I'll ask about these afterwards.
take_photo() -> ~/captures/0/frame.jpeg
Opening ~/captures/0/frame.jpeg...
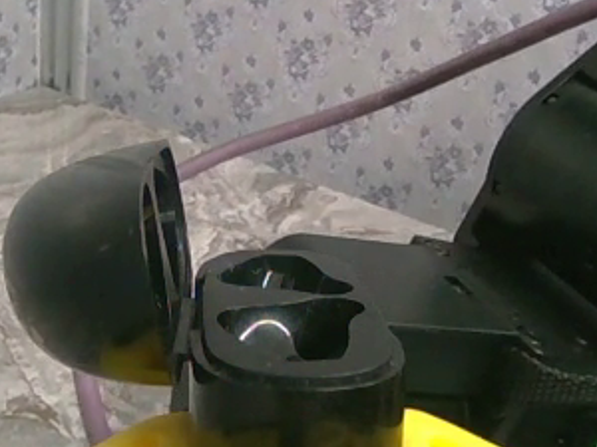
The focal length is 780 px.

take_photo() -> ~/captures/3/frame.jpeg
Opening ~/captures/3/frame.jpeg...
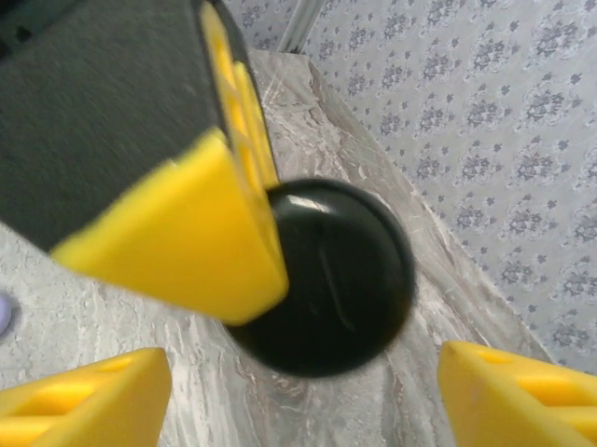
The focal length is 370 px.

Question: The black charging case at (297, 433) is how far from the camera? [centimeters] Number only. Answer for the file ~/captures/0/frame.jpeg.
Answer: 7

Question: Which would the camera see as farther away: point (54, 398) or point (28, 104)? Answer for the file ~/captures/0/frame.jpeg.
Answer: point (28, 104)

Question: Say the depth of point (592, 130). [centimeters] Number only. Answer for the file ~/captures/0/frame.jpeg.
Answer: 18

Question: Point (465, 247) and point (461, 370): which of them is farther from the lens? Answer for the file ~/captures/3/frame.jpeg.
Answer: point (465, 247)

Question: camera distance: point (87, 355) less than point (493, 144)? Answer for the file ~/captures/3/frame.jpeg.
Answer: yes

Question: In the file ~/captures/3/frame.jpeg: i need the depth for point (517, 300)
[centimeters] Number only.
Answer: 59

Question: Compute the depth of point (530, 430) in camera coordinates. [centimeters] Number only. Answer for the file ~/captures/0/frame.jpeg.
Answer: 17

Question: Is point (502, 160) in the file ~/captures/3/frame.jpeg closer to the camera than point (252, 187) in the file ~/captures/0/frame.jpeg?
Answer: yes

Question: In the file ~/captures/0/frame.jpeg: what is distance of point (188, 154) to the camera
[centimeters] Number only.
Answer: 80

